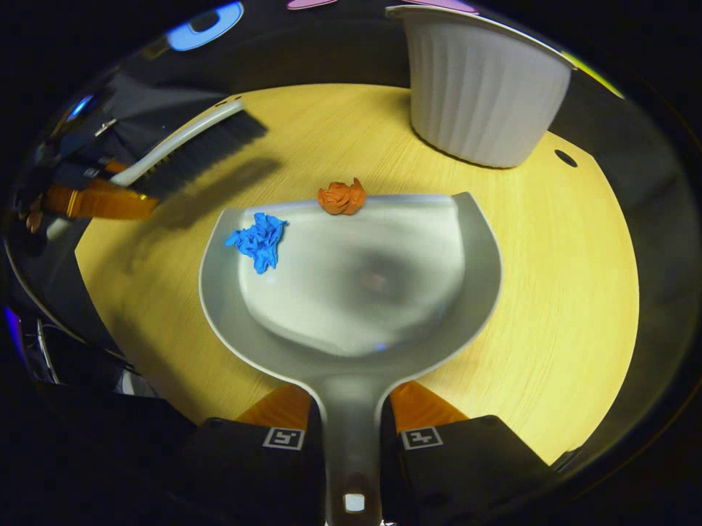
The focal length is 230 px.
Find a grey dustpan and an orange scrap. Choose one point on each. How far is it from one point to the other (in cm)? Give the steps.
Grey dustpan: at (356, 292), depth ≈ 15.4 cm
Orange scrap: at (341, 197), depth ≈ 16.5 cm
Gap in the image plane ≈ 7.8 cm
Depth gap = 16.5 - 15.4 = 1.1 cm
Distance = √(gap in the image plane² + depth gap²) = √(7.8² + 1.1²) = 7.9 cm
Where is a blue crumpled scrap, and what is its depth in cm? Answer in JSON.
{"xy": [258, 239], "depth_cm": 16.3}
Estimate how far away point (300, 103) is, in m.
0.347
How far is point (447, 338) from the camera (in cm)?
11.8
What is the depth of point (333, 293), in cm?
15.6
